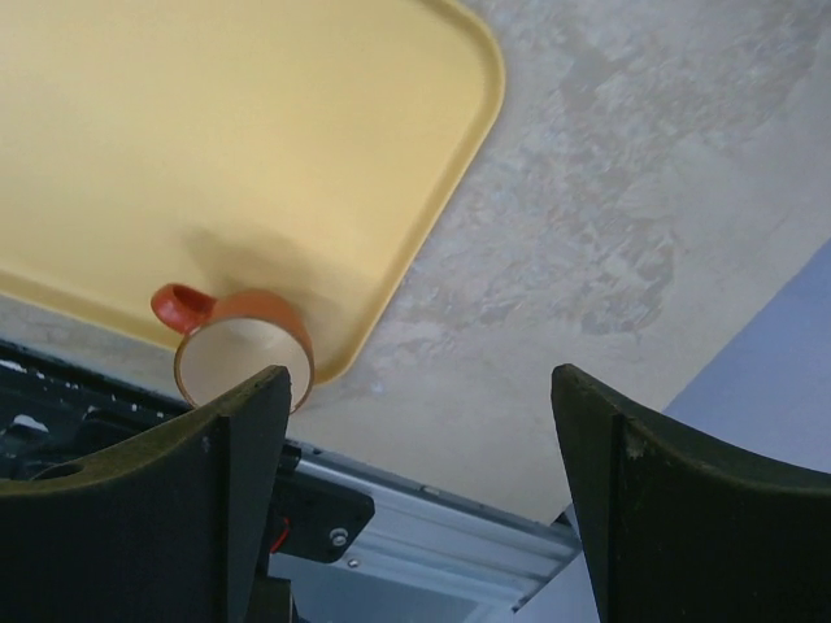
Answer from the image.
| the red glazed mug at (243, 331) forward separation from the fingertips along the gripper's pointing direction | 6.2 centimeters |
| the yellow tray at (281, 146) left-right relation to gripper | left |
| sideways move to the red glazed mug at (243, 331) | 8.3 centimeters left |
